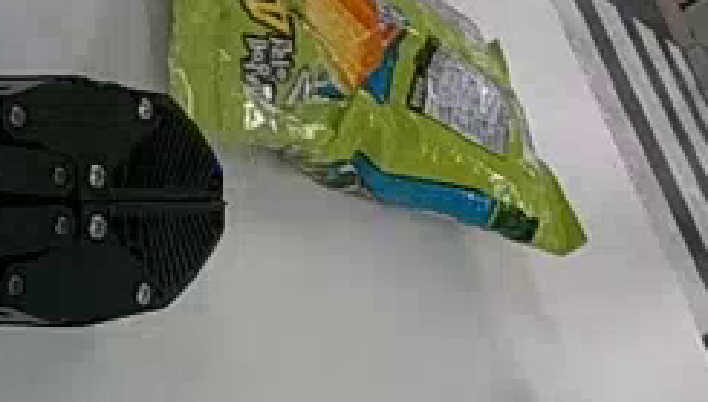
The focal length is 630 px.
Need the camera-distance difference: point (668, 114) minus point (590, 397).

about 3883 millimetres

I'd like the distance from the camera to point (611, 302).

about 451 millimetres

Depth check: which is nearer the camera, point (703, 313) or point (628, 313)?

point (628, 313)

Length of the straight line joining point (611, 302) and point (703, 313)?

about 3049 millimetres

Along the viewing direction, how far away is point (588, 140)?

about 563 millimetres

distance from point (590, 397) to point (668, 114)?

about 4477 millimetres

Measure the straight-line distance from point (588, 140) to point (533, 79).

about 86 millimetres

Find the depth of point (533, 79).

about 528 millimetres

